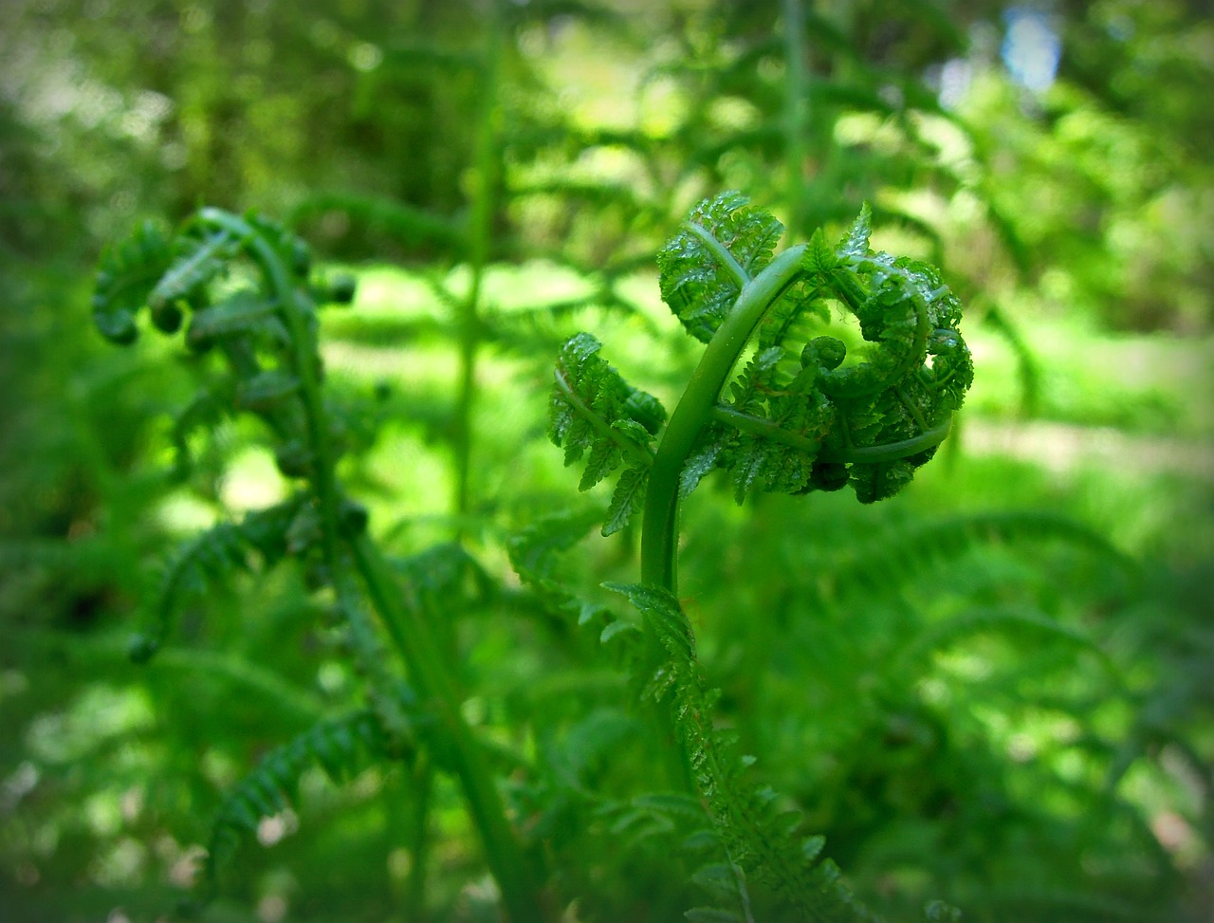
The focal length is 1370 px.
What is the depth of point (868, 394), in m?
0.202
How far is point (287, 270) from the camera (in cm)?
29.7
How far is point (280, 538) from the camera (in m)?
0.298
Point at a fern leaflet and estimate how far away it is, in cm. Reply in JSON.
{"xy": [602, 425], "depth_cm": 21.6}
